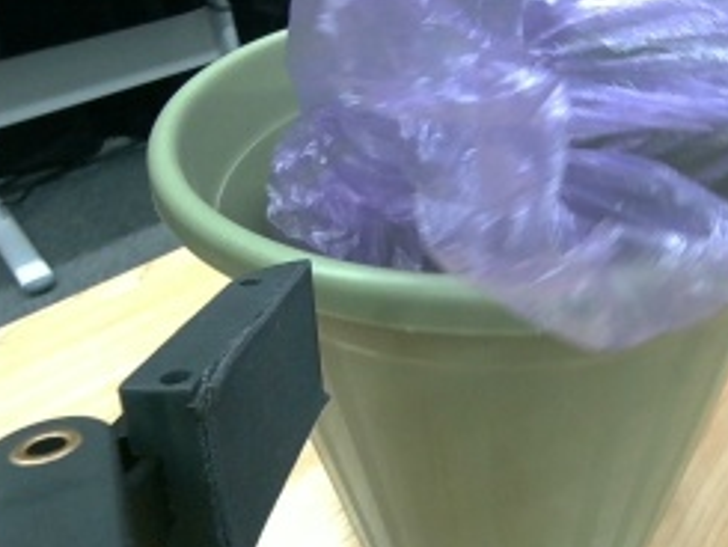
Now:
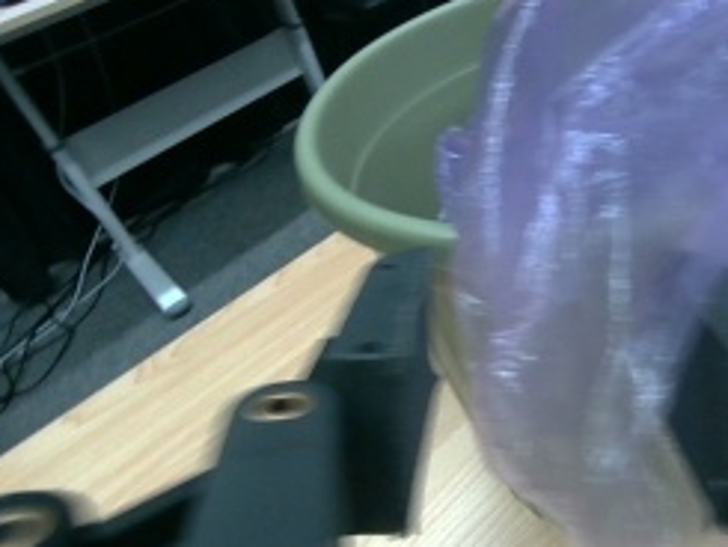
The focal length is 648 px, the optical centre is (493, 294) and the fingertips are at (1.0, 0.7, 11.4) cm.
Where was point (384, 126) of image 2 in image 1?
[260, 136]
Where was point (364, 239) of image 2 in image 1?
[205, 257]
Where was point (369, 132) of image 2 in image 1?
[243, 139]
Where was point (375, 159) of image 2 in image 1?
[242, 170]
